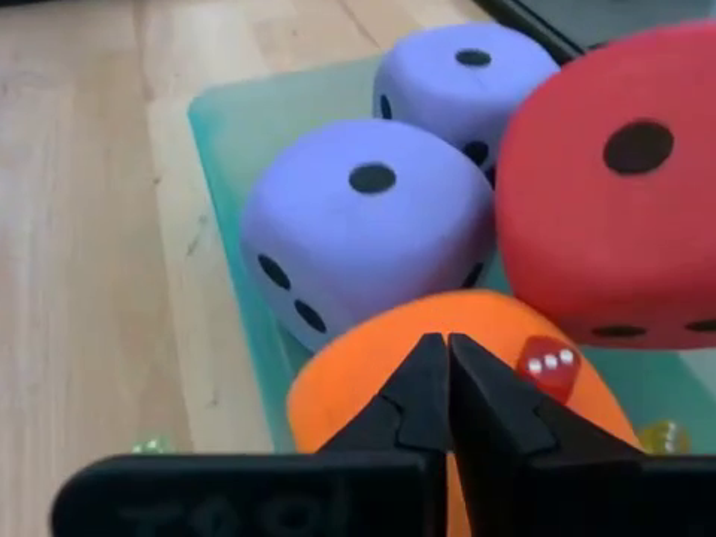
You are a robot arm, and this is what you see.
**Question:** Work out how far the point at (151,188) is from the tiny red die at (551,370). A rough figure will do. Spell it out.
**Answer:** Twenty-seven centimetres.

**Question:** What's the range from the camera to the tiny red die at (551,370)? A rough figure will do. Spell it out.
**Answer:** Eleven centimetres.

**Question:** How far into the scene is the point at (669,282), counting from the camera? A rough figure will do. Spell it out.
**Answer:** Twelve centimetres.

